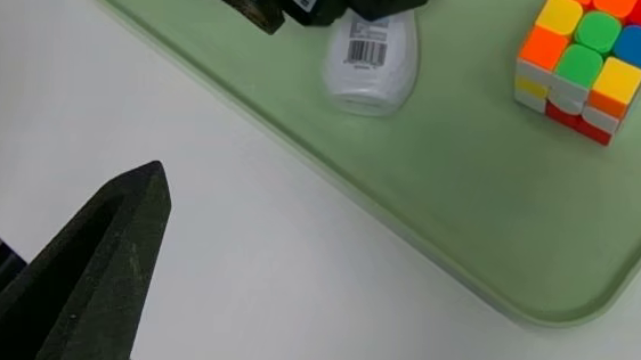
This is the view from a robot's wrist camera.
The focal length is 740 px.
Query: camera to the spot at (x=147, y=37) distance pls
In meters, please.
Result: 0.447 meters
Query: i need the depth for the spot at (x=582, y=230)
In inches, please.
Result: 14.2 inches
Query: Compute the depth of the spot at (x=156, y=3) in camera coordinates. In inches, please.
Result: 18.0 inches
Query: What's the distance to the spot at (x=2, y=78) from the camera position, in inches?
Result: 18.6 inches
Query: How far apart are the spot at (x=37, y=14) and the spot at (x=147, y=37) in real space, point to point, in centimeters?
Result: 8.3 centimeters
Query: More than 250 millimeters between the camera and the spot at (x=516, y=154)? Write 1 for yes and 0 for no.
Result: 1
